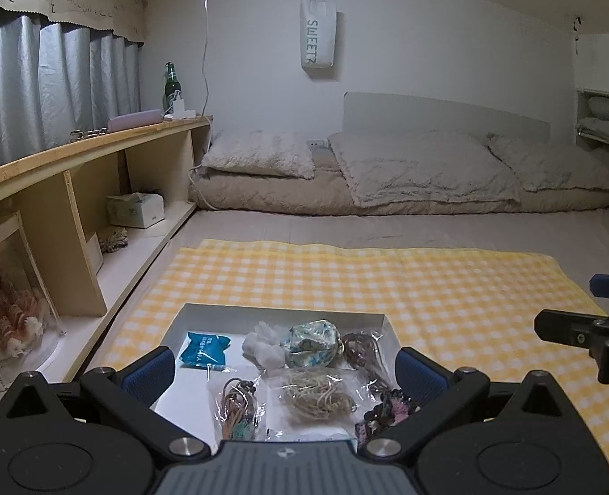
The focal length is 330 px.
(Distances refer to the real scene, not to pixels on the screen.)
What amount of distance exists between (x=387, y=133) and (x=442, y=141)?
0.794ft

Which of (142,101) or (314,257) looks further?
(142,101)

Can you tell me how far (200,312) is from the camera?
19.27 inches

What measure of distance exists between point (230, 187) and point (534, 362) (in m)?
0.965

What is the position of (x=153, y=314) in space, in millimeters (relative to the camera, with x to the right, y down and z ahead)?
(-261, 113, 526)

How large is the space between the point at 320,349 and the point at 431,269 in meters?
0.425

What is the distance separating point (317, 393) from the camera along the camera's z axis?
13.86 inches

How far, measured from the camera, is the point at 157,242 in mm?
762

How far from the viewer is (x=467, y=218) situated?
1.060m

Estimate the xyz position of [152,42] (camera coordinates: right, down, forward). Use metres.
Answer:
(-0.646, -0.922, 1.155)

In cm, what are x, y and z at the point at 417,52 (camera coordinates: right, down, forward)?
(50.6, -87.0, 123.8)

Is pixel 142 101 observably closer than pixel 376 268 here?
No

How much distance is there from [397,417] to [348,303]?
1.084ft

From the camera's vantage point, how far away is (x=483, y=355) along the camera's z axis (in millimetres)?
461

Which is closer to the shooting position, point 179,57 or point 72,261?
point 72,261

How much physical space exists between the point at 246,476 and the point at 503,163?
5.040 ft

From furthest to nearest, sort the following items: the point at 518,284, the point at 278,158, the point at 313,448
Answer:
the point at 278,158
the point at 518,284
the point at 313,448

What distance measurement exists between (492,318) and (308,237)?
51.9 centimetres

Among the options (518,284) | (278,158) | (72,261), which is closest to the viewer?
(72,261)

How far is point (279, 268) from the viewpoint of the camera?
727 mm

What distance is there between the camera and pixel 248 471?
51 millimetres

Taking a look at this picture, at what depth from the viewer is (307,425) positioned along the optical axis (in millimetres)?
340

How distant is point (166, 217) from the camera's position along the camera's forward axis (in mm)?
933
